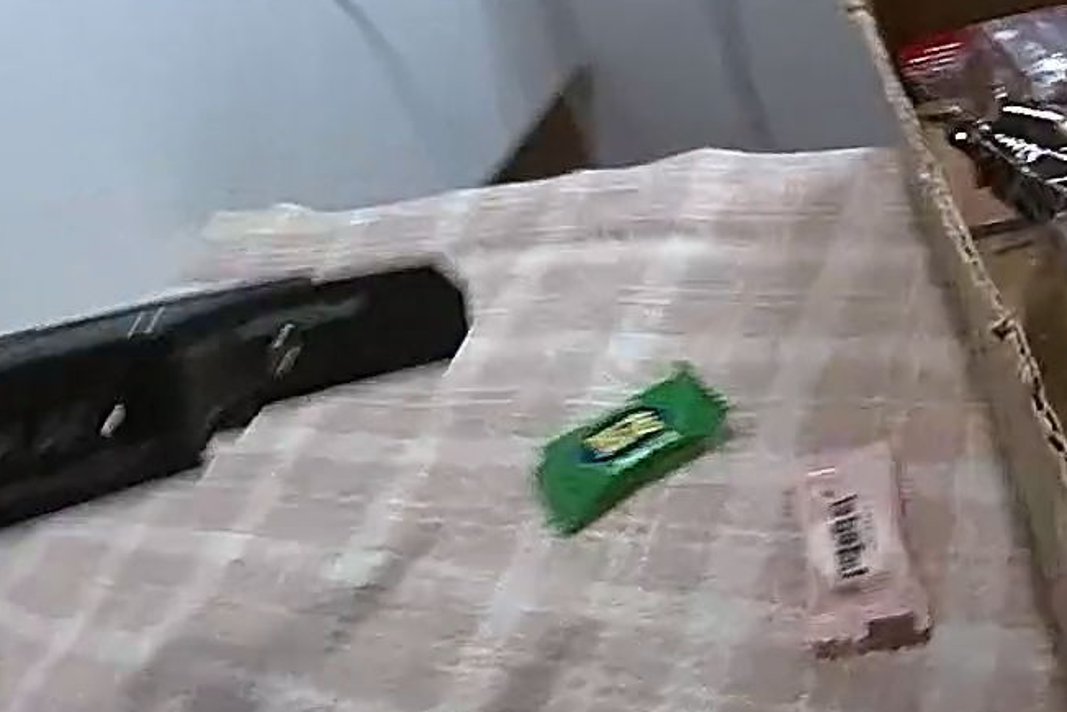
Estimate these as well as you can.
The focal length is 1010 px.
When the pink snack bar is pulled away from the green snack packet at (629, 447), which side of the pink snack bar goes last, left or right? left
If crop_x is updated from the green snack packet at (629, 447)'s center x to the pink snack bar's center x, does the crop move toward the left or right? right
